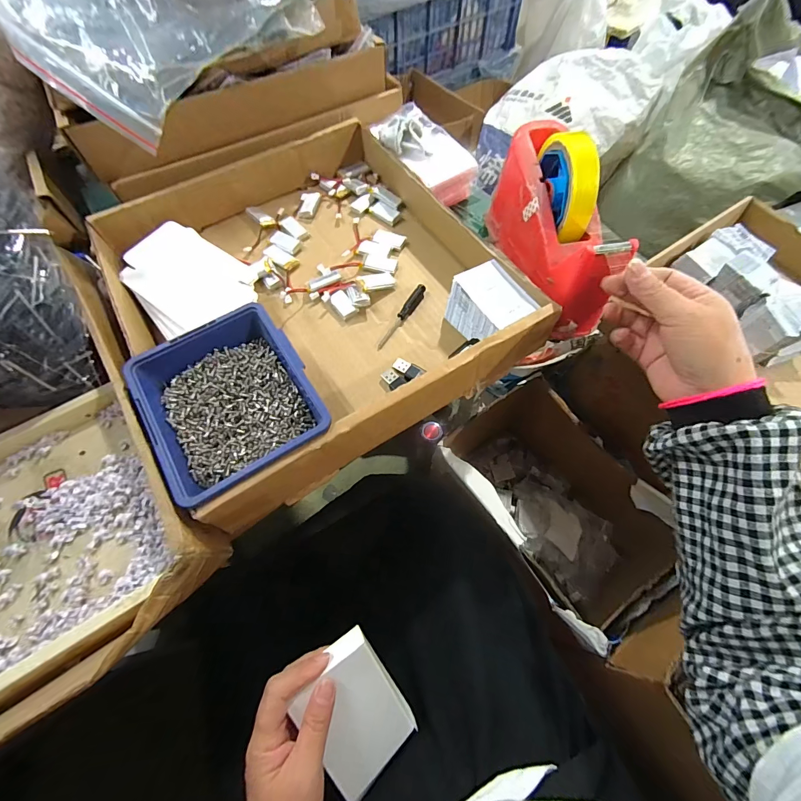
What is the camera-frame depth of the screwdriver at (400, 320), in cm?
39.4
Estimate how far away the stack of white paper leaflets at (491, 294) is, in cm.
37.0
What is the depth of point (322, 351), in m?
0.361
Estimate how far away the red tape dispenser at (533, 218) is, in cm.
35.7
